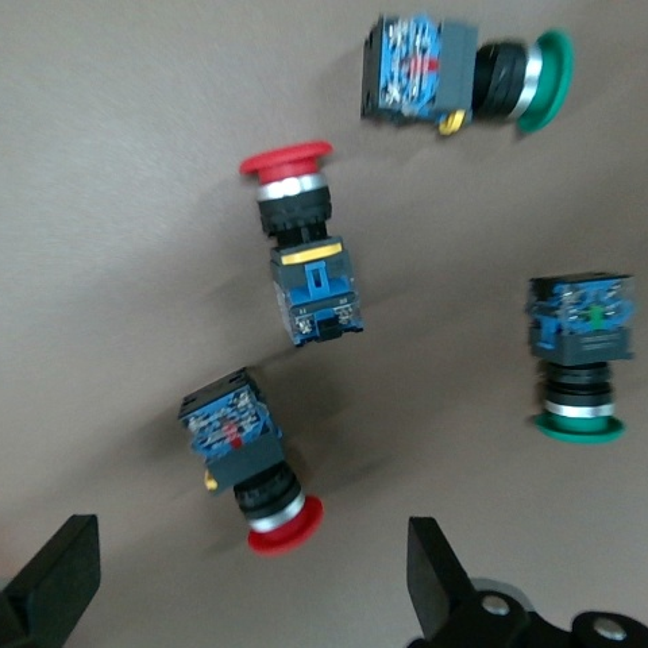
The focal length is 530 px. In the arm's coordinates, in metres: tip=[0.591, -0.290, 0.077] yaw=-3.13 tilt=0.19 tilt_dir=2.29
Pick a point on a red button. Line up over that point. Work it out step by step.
Red button: at (258, 466)
Where the gripper would land: (245, 445)
Error right in the image ≈ 0.006 m
Error up in the image ≈ -0.010 m
Image right, in the arm's axes = (cos(yaw), sin(yaw)) = (cos(-3.13), sin(-3.13)) = (-1.000, -0.012)
Image up, in the arm's axes = (-sin(yaw), cos(yaw)) = (0.012, -1.000)
Move = error right × image right + error up × image up = 0.006 × (-1.000, -0.012) + (-0.010) × (0.012, -1.000) = (-0.006, 0.010) m
New position = tip + move = (0.591, -0.290) + (-0.006, 0.010) = (0.585, -0.280) m
Length of the move = √((-0.006)² + 0.010²) = 0.012 m
Lined up to begin with (within 0.02 m)? 0.012 < 0.02, so yes
